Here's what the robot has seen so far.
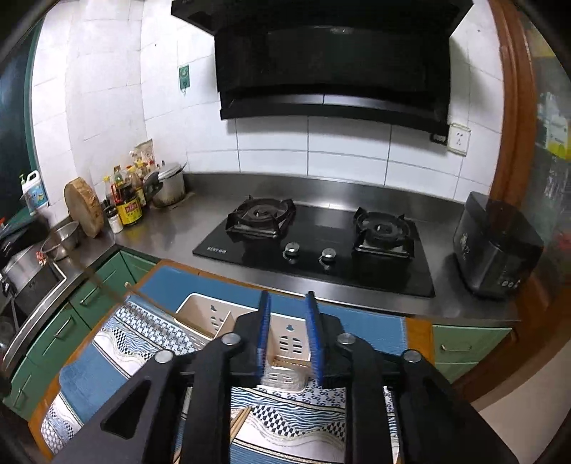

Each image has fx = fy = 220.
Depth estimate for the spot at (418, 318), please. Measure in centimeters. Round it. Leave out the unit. 44
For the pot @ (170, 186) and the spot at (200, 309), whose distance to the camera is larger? pot @ (170, 186)
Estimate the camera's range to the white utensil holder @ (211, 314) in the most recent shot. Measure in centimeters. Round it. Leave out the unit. 33
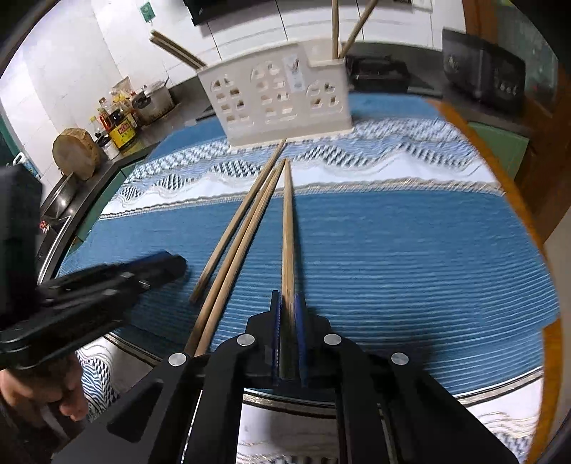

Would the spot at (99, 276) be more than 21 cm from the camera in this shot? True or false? false
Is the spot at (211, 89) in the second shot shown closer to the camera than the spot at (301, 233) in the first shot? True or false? true
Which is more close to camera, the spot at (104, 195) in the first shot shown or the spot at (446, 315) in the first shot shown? spot at (446, 315) in the first shot shown
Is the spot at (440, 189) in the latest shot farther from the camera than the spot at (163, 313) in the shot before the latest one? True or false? false
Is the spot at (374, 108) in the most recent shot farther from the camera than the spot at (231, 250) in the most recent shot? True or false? true
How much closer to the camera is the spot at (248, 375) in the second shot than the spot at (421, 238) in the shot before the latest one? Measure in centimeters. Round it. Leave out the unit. 63
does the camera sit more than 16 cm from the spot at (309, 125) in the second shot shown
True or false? true
